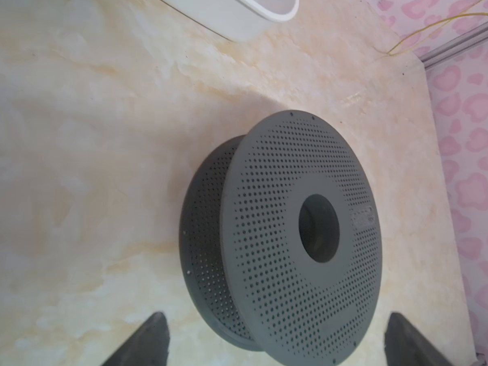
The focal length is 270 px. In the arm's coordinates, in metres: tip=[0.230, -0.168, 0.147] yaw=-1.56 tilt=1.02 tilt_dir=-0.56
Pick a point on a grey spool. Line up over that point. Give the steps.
Grey spool: pixel (293, 220)
Where the gripper would land: (137, 302)
Error right in the image ≈ 0.086 m
Error up in the image ≈ 0.054 m
Image right, in the arm's axes = (cos(yaw), sin(yaw)) = (cos(-1.56), sin(-1.56)) = (0.011, -1.000)
Image up, in the arm's axes = (-sin(yaw), cos(yaw)) = (1.000, 0.011)
Move = error right * image right + error up * image up = 0.086 * (0.011, -1.000) + 0.054 * (1.000, 0.011) = (0.055, -0.085) m
Goal = tip + move = (0.230, -0.168) + (0.055, -0.085) = (0.285, -0.253) m
Distance to move = sqrt(0.055^2 + (-0.085)^2) = 0.101 m
Lined up to begin with (within 0.02 m)? 0.101 >= 0.02, so no
